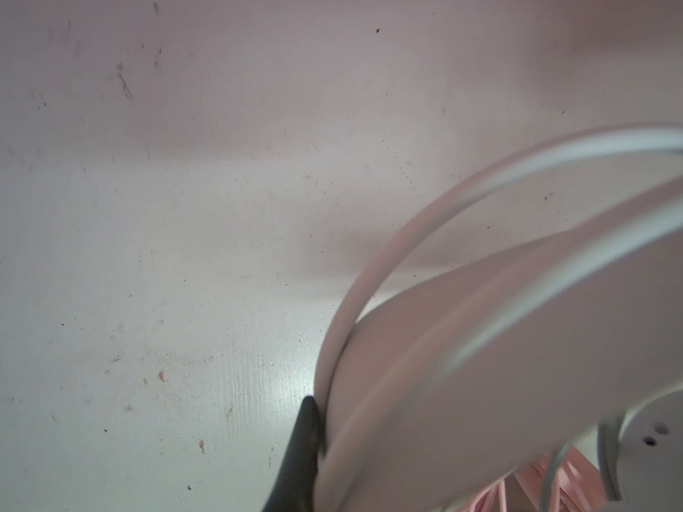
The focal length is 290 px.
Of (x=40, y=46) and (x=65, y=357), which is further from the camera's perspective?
(x=65, y=357)

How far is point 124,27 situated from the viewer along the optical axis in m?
0.182

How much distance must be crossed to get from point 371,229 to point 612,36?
0.238 meters

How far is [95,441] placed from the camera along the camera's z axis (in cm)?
21.5

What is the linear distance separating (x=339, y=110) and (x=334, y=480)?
0.209 m

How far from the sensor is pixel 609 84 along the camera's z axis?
246 mm

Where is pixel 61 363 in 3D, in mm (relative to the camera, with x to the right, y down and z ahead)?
(-209, 75, 204)

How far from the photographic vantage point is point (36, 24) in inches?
6.83

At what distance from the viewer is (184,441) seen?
0.746ft

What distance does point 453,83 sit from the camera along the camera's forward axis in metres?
0.225

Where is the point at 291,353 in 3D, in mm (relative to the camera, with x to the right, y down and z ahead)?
(-41, 72, 232)

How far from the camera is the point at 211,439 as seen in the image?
0.758 feet

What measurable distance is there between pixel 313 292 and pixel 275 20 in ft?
0.606

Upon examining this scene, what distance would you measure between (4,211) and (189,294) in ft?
0.437

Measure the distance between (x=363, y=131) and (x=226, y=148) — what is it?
101 mm

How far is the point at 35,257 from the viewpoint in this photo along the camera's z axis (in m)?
0.191

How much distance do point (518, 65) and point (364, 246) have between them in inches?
6.93

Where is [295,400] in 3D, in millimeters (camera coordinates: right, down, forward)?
(-38, 110, 238)

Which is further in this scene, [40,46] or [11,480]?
[11,480]

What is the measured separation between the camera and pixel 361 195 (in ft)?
0.736

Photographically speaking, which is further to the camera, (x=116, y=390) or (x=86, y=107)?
(x=116, y=390)
